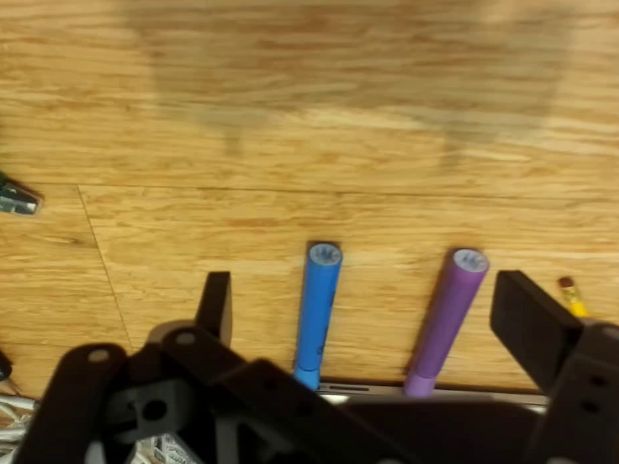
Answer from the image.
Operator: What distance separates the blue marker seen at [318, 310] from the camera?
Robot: About 0.262 meters.
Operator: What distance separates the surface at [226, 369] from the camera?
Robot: About 0.101 meters.
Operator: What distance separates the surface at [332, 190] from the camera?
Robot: About 0.232 meters.
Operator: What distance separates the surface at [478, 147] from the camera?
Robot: About 0.216 meters.
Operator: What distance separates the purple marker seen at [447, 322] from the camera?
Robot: About 0.265 meters.
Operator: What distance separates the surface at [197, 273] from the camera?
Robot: About 0.271 meters.
